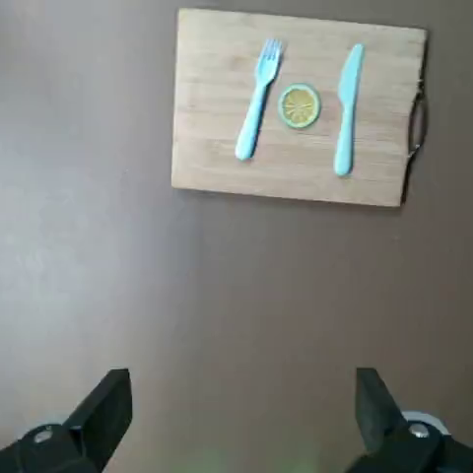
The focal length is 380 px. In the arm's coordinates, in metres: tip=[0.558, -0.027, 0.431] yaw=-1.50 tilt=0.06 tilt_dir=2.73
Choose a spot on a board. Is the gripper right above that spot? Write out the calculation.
Board: pixel (212, 108)
Going straight down, the gripper lands at: (270, 228)
Offset right in the picture ≈ -0.077 m
Offset up in the picture ≈ 0.169 m
Picture right, in the arm's axes = (cos(yaw), sin(yaw)) = (cos(-1.50), sin(-1.50)) = (0.071, -0.997)
Picture up, in the arm's axes = (-sin(yaw), cos(yaw)) = (0.997, 0.071)
Move = offset right × picture right + offset up × picture up = -0.077 × (0.071, -0.997) + 0.169 × (0.997, 0.071) = (0.163, 0.089) m
Goal = tip + move = (0.558, -0.027) + (0.163, 0.089) = (0.721, 0.062) m
Length of the move = √(0.163² + 0.089²) = 0.186 m
Lined up (within 0.02 m)? 0.186 ≥ 0.02, so no
